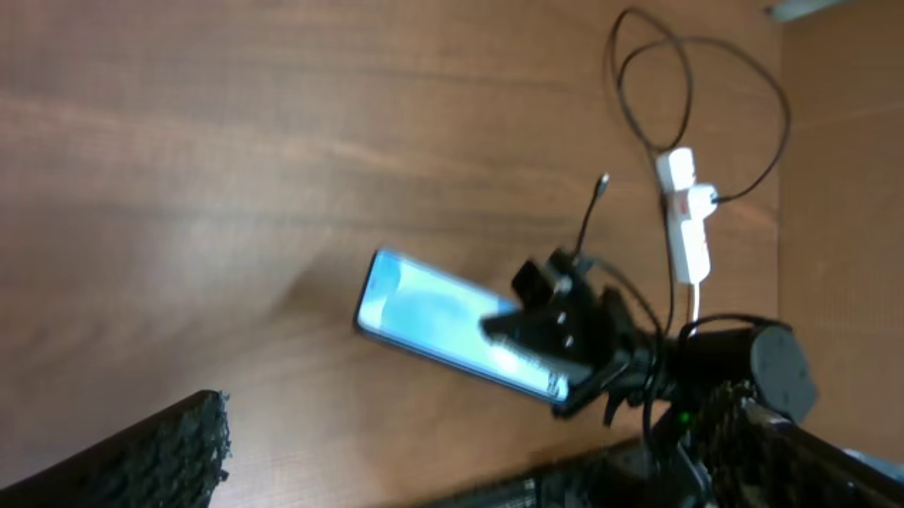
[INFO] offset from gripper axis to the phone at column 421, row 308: 21 mm left and 94 mm down.
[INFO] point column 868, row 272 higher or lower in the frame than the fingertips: Higher.
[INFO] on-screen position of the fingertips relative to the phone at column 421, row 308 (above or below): Below.
